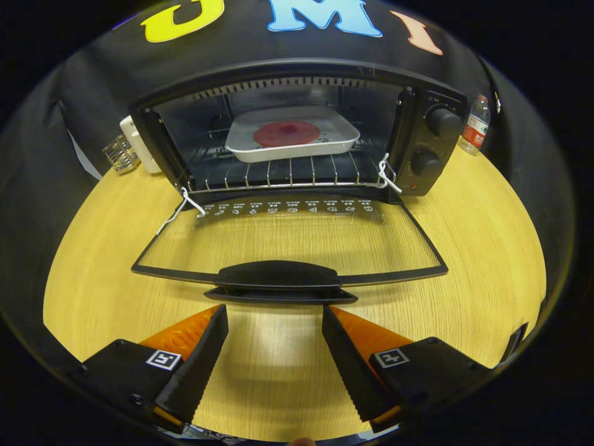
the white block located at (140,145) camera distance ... 9.5 in
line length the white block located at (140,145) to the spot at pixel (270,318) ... 14.4 in
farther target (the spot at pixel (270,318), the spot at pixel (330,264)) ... The spot at pixel (330,264)
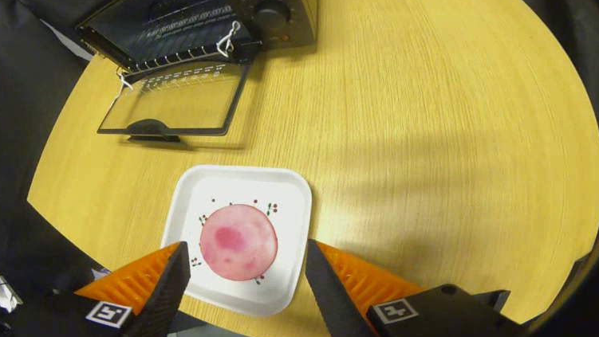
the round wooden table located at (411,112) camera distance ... 9.0 in
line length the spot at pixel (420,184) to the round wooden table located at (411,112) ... 3.1 in
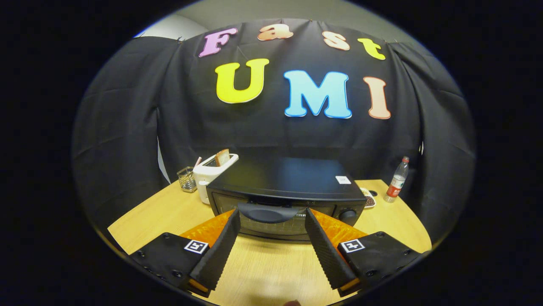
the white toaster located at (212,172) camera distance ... 13.3 in
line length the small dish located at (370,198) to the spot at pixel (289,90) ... 27.1 in
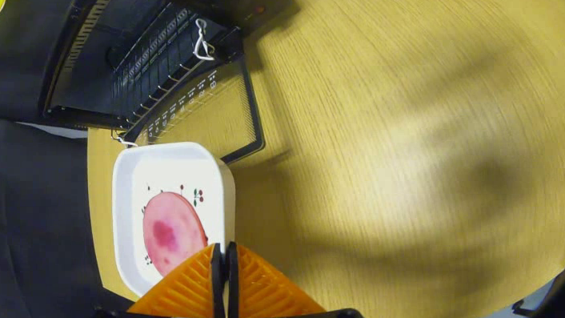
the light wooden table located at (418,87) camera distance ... 6.6 in
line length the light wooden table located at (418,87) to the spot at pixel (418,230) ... 4.6 in
